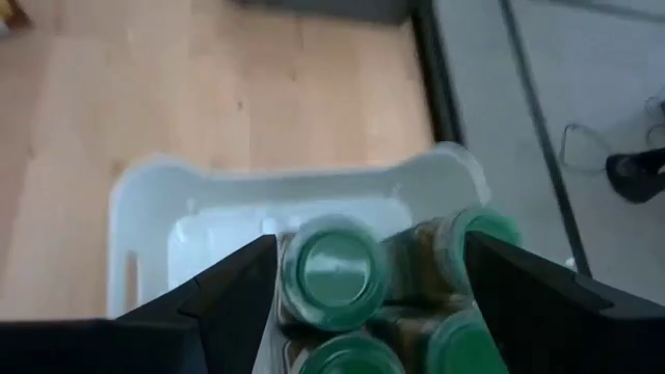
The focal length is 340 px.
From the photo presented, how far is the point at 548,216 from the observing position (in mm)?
1468

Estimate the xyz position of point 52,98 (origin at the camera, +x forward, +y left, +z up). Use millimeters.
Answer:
(231, 197, 62)

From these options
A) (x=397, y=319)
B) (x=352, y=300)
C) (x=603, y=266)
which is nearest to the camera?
(x=352, y=300)

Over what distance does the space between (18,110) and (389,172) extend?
25.3cm

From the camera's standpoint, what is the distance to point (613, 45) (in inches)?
78.80

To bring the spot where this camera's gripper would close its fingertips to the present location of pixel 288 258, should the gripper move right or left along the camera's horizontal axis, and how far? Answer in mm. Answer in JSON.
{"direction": "left", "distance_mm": 30}

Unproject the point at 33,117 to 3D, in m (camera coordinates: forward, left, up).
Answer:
(0.224, 0.203, 0.047)

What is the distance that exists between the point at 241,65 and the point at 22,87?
0.488ft

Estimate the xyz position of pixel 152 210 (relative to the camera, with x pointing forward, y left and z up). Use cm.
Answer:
(18.2, 10.0, -1.2)

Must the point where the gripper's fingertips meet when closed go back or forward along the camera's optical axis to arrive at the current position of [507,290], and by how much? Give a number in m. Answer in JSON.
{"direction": "back", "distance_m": 0.032}

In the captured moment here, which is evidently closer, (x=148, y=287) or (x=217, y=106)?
(x=148, y=287)

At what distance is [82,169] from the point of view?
223mm

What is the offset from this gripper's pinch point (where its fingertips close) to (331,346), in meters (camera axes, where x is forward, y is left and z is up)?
(0.018, 0.012, -0.042)

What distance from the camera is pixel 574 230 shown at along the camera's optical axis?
147.3 centimetres

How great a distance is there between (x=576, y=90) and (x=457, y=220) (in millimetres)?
2093

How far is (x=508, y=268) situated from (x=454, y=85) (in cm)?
26.8

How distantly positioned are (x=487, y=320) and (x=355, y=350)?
0.196 ft

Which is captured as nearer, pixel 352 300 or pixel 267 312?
pixel 267 312

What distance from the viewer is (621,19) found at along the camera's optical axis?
211.1 centimetres

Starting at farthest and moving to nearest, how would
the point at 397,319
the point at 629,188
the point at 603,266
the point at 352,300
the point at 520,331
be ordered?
1. the point at 629,188
2. the point at 603,266
3. the point at 397,319
4. the point at 352,300
5. the point at 520,331

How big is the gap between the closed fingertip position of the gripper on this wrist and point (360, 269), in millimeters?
33

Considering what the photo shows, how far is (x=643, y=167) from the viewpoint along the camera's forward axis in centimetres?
155.9

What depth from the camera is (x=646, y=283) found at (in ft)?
4.884

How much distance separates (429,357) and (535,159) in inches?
65.82

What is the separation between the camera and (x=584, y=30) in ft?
6.452

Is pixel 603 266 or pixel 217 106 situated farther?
pixel 603 266

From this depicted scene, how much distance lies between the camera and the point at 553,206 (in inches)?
58.42
